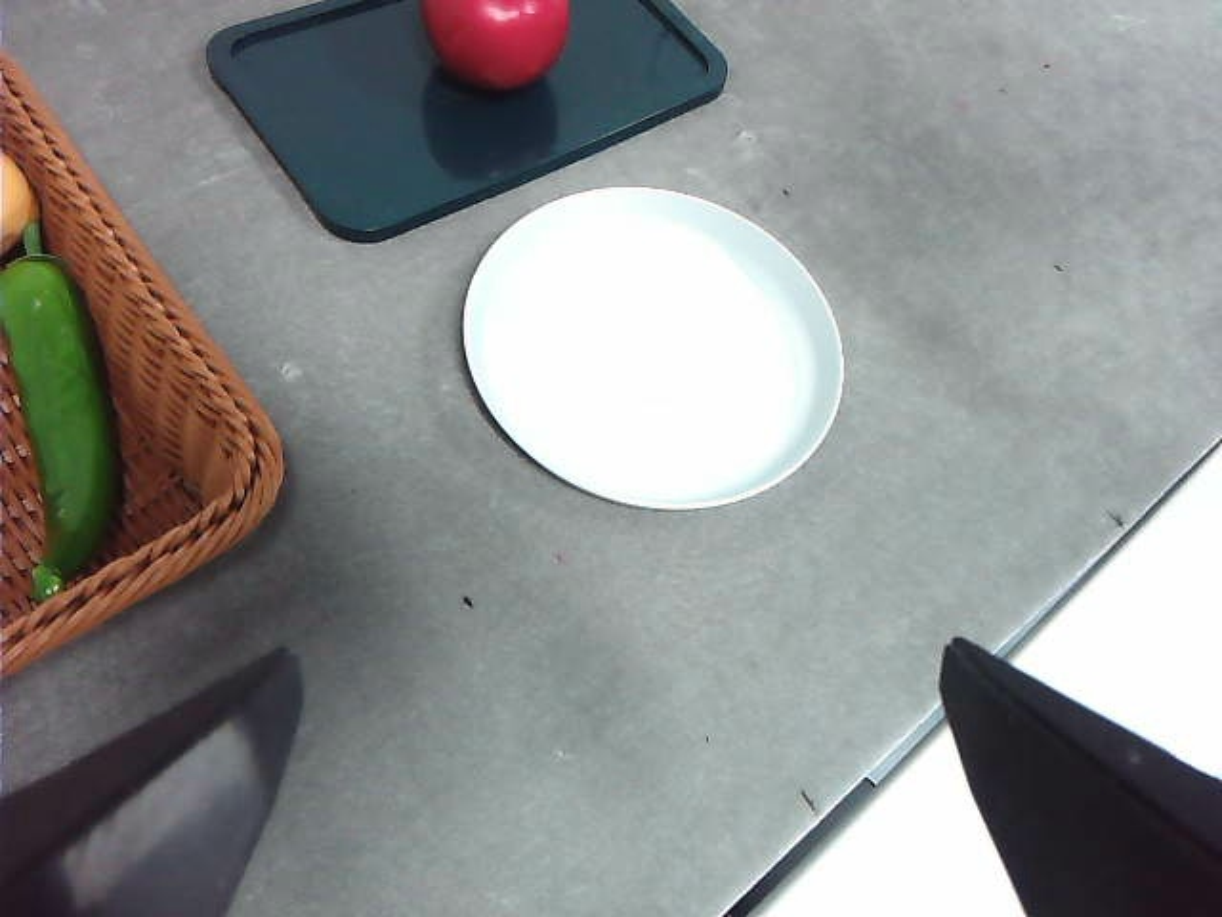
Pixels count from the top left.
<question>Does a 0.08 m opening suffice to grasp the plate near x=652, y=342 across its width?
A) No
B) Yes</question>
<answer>A</answer>
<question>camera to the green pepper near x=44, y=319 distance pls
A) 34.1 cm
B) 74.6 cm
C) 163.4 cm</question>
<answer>A</answer>
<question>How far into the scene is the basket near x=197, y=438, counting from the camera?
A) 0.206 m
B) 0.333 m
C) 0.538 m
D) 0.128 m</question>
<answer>B</answer>
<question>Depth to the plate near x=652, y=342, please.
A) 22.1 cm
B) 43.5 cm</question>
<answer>B</answer>
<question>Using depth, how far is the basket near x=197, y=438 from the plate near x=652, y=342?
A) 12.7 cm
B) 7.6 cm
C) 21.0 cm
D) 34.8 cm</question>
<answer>C</answer>
